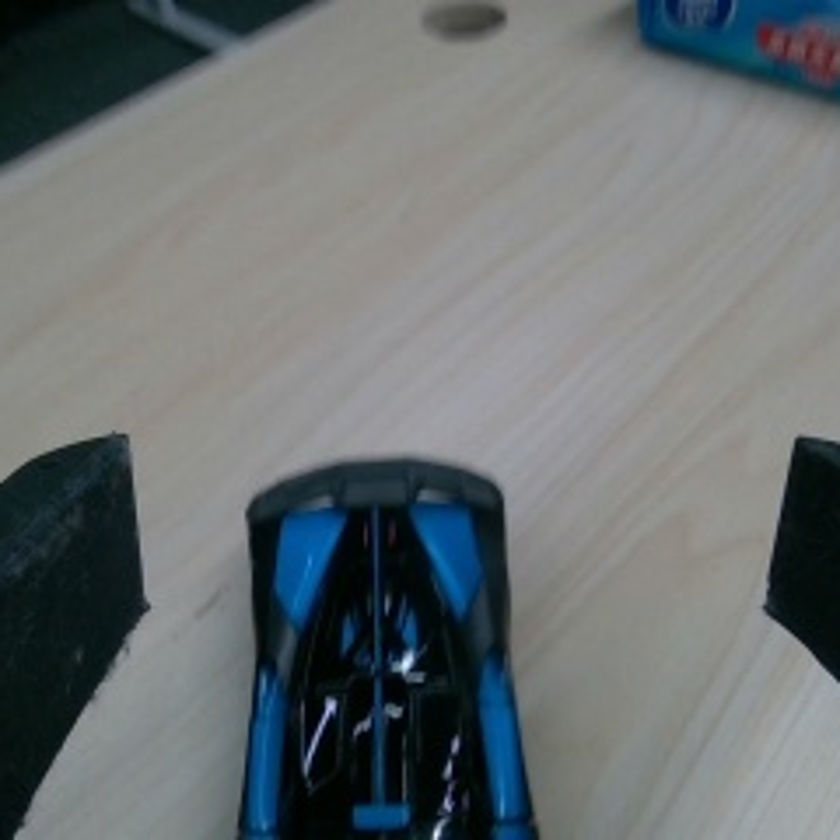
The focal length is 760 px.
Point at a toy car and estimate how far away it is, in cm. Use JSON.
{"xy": [386, 743], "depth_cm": 16.3}
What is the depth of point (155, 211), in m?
0.344
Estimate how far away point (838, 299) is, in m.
0.281
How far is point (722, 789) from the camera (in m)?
0.184
